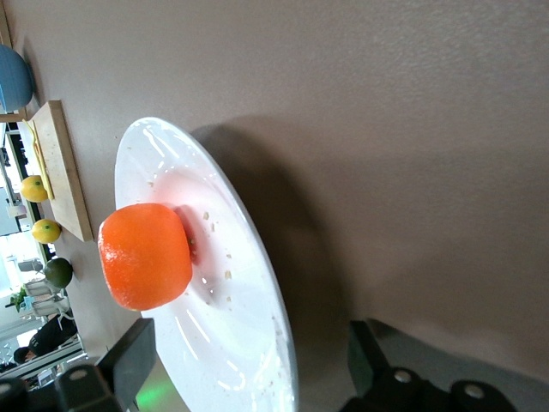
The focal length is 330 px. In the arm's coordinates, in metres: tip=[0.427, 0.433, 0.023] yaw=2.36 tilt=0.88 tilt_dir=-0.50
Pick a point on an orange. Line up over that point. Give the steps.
Orange: at (143, 245)
Where the gripper would land: (294, 305)
Error right in the picture ≈ -0.086 m
Error up in the picture ≈ 0.022 m
Picture right, in the arm's axes = (cos(yaw), sin(yaw)) = (cos(2.36), sin(2.36)) = (-0.710, 0.704)
Picture up, in the arm's axes = (-sin(yaw), cos(yaw)) = (-0.704, -0.710)
Move = error right * picture right + error up * picture up = -0.086 * (-0.710, 0.704) + 0.022 * (-0.704, -0.710) = (0.046, -0.076) m
New position = tip + move = (0.427, 0.433) + (0.046, -0.076) = (0.473, 0.357) m
Length of the move = sqrt(0.046^2 + (-0.076)^2) = 0.089 m
Lined up to begin with (within 0.02 m)? 0.089 >= 0.02, so no
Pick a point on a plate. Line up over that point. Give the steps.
Plate: at (226, 351)
Where the gripper would land: (294, 305)
Error right in the picture ≈ -0.054 m
Error up in the picture ≈ -0.059 m
Picture right, in the arm's axes = (cos(yaw), sin(yaw)) = (cos(2.36), sin(2.36)) = (-0.710, 0.704)
Picture up, in the arm's axes = (-sin(yaw), cos(yaw)) = (-0.704, -0.710)
Move = error right * picture right + error up * picture up = -0.054 * (-0.710, 0.704) + (-0.059) * (-0.704, -0.710) = (0.080, 0.004) m
New position = tip + move = (0.427, 0.433) + (0.080, 0.004) = (0.507, 0.437) m
Length of the move = sqrt(0.080^2 + 0.004^2) = 0.080 m
Lined up to begin with (within 0.02 m)? 0.080 >= 0.02, so no
